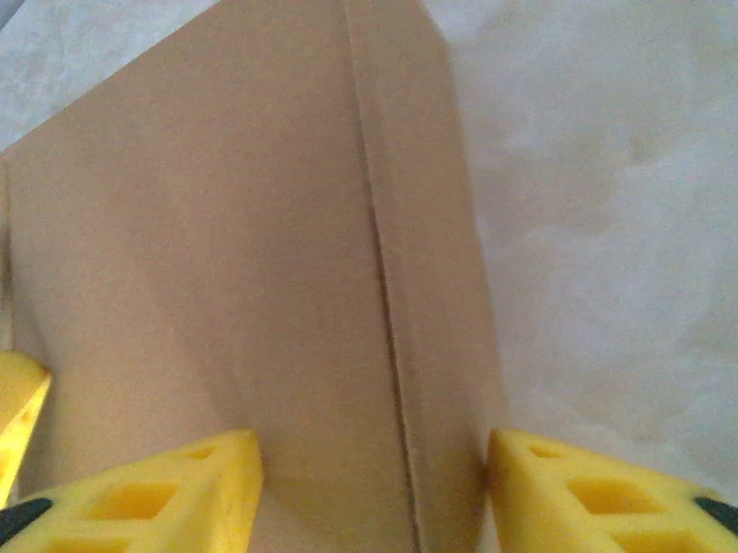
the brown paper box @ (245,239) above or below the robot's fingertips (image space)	above
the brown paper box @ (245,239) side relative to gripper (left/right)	left
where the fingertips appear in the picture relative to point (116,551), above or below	above
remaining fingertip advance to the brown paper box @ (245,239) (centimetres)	3.7
